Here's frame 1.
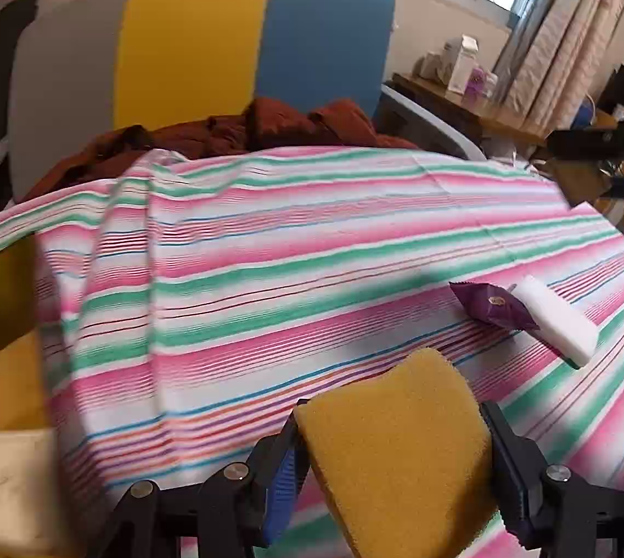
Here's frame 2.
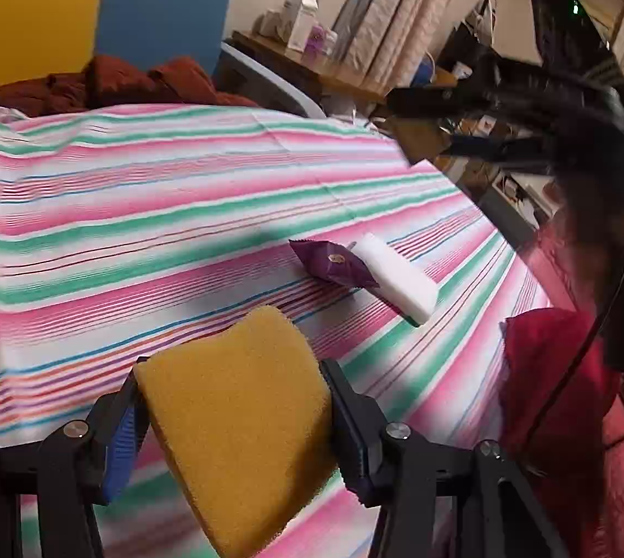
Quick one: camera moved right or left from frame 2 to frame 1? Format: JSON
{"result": "left"}

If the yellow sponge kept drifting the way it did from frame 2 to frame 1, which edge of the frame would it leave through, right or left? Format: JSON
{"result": "right"}

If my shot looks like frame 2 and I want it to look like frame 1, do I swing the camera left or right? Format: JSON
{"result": "left"}

